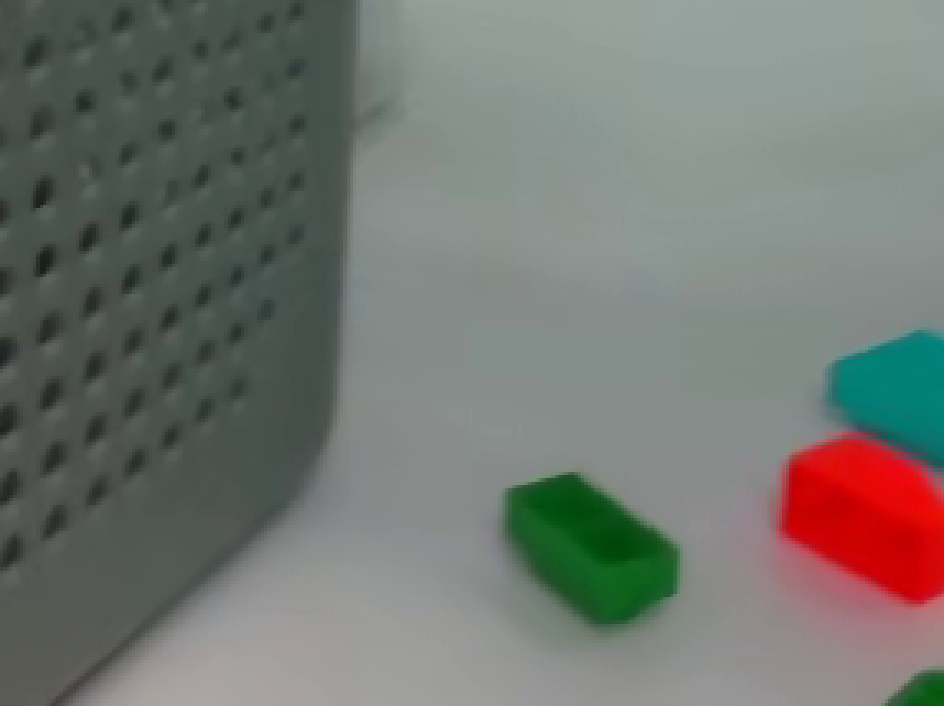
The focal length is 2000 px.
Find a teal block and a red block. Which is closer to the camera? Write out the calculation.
Teal block: pixel (925, 394), depth ≈ 40.3 cm
Red block: pixel (869, 509), depth ≈ 35.4 cm
Depths: 35.4 < 40.3
Answer: red block
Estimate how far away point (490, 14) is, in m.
0.719
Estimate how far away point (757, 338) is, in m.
0.454
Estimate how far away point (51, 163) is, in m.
0.277
